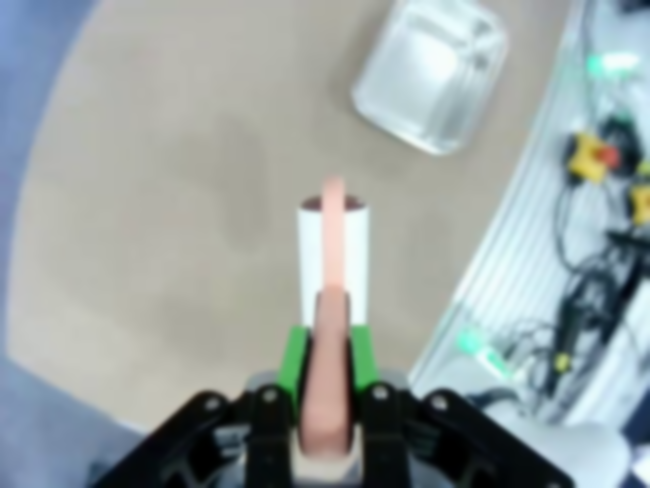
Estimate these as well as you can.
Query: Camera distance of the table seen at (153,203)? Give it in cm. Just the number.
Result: 40.1
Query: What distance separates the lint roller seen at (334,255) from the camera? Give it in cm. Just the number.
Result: 18.2
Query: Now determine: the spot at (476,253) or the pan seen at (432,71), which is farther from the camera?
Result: spot at (476,253)
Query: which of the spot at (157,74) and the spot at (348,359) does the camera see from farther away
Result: spot at (157,74)
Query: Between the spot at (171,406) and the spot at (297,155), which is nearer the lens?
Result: spot at (297,155)
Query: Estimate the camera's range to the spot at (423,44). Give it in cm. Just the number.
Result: 39.0
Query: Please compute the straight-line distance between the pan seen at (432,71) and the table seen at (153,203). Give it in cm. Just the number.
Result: 36.9
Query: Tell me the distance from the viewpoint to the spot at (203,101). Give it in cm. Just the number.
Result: 38.0
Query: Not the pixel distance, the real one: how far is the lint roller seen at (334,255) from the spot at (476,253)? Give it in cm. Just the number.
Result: 34.1
